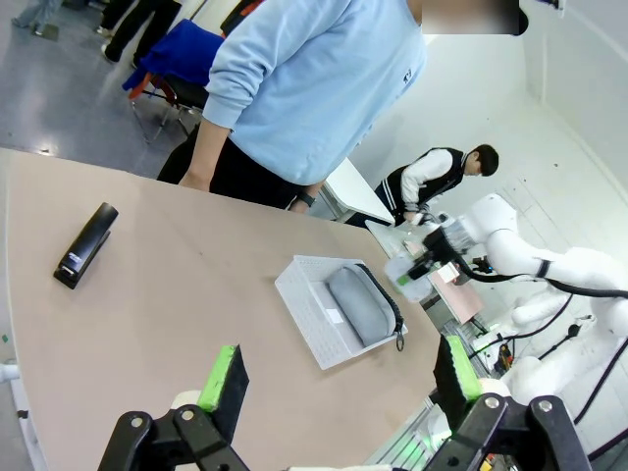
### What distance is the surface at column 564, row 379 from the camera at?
69.0 cm

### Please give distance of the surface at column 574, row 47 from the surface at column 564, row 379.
237.7 cm

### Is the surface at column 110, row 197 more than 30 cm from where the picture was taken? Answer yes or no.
Yes

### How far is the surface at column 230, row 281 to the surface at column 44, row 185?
33.9 cm

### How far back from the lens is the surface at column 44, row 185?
40.1 cm

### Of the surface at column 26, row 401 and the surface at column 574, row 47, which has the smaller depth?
The surface at column 26, row 401

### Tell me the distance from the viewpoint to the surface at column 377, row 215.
176.8 cm

